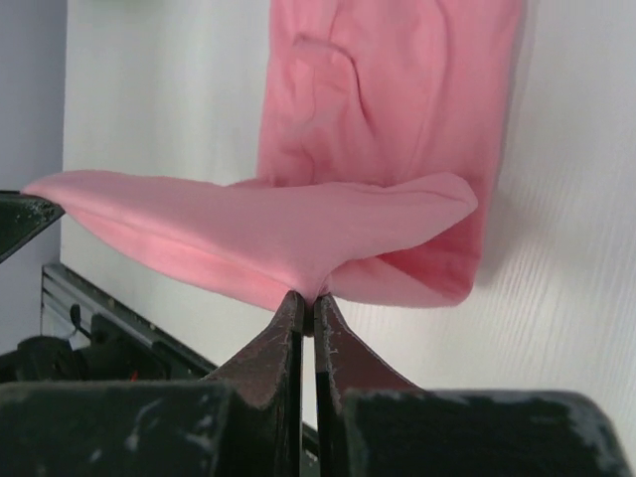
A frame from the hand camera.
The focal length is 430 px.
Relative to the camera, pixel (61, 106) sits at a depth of 73.3 centimeters.
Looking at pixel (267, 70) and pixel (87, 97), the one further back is pixel (87, 97).
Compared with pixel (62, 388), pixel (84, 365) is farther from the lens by 49.1 centimeters.
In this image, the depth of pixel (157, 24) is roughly 50.2 centimeters.
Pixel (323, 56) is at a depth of 34.1 centimeters.
